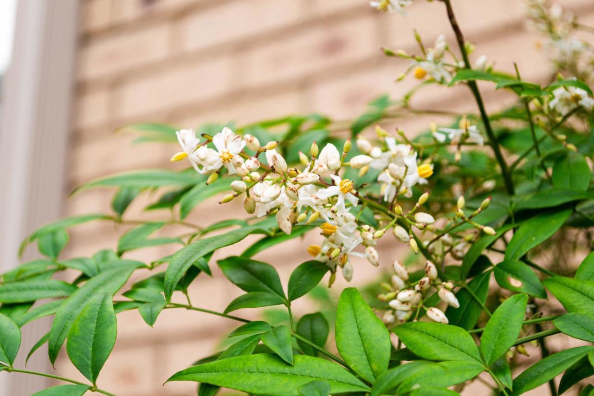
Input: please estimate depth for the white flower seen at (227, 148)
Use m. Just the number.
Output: 0.278
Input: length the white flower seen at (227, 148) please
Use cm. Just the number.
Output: 1.5
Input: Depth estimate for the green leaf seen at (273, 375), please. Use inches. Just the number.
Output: 9.6
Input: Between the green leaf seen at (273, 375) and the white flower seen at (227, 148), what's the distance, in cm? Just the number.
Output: 7.5
